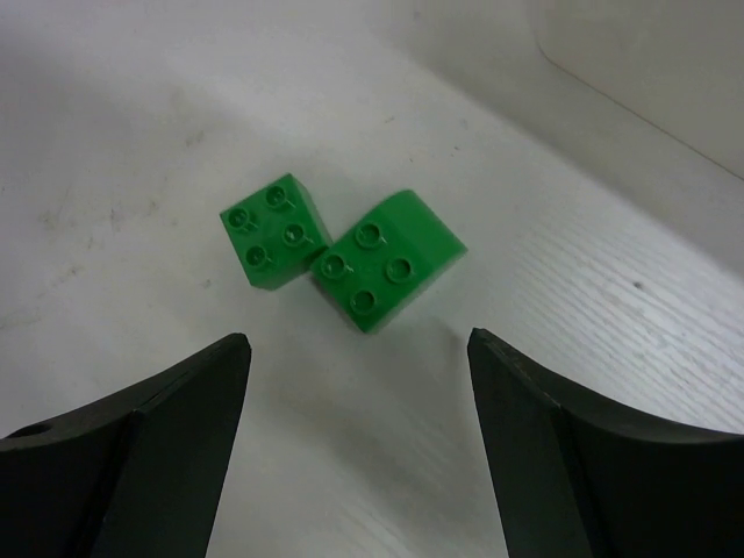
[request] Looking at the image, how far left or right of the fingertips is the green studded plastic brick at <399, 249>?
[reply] right: 1.4 cm
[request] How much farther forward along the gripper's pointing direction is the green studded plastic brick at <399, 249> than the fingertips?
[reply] 2.7 cm
